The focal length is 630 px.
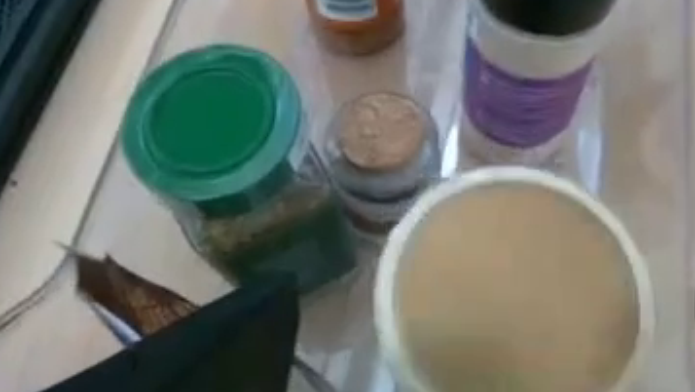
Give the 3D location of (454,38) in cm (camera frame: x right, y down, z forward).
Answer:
(4.9, -7.2, 28.2)

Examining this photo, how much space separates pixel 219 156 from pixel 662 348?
17.3cm

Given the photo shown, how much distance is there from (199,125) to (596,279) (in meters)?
0.094

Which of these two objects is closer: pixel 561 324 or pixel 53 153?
pixel 561 324

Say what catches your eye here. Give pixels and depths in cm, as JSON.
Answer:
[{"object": "small copper-lid jar", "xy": [382, 139], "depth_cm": 20.1}, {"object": "black-cap jar", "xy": [544, 4], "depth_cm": 16.4}, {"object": "green-lid jar", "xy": [219, 153], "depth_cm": 14.7}]

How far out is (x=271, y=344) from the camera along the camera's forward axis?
0.096 meters

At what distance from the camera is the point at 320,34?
0.283 metres

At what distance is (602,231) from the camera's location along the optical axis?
125mm

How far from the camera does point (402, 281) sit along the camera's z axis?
5.01 inches

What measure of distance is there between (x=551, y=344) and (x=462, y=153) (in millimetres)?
149

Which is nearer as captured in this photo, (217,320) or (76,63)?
(217,320)

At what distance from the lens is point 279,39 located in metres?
0.295

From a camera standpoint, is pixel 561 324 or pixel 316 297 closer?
pixel 561 324

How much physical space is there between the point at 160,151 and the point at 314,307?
0.367ft

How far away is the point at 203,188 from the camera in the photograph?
14.5 centimetres

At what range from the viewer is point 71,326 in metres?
0.253

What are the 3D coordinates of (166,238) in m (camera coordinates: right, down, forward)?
(-0.070, 0.017, 0.263)

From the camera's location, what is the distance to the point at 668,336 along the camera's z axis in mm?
219
